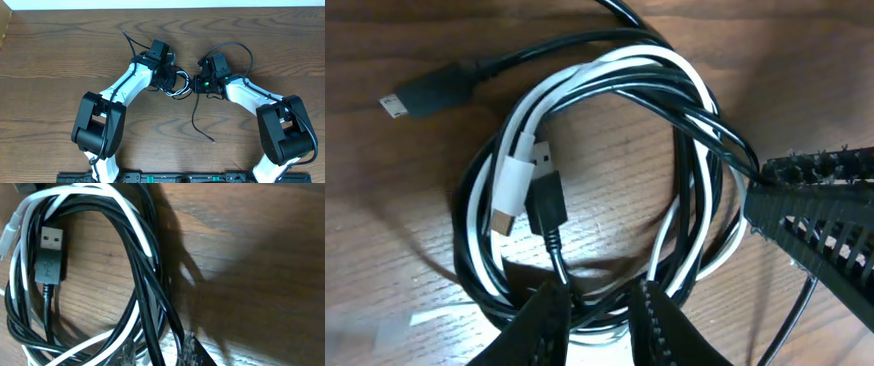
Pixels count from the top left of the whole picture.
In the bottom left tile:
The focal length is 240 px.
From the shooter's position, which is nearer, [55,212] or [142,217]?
[142,217]

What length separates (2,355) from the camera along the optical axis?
0.189 m

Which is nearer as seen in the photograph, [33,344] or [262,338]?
[262,338]

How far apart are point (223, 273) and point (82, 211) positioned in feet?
0.278

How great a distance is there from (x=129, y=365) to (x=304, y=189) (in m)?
0.087

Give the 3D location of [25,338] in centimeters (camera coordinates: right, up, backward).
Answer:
(-8.5, -3.9, -14.5)

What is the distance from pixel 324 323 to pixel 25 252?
0.153m

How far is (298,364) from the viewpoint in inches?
3.63

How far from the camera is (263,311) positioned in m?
0.096

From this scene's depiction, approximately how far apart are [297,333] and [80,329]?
4.49 inches

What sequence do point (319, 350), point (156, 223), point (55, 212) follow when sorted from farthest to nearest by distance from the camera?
point (55, 212) → point (156, 223) → point (319, 350)

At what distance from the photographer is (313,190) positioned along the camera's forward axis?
0.084m

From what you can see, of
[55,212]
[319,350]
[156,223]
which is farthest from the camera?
[55,212]

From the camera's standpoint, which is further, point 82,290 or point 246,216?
point 82,290

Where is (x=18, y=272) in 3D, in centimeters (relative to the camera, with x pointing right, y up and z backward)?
(-9.2, 0.2, -15.0)

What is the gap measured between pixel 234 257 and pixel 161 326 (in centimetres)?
4.5

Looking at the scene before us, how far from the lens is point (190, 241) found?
10.7 centimetres

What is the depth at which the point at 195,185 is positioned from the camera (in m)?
0.103

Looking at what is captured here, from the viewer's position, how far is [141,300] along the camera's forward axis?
101mm

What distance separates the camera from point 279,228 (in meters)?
0.090

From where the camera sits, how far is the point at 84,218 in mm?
133

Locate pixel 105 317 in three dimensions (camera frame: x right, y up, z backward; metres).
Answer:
(-0.032, -0.024, -0.134)
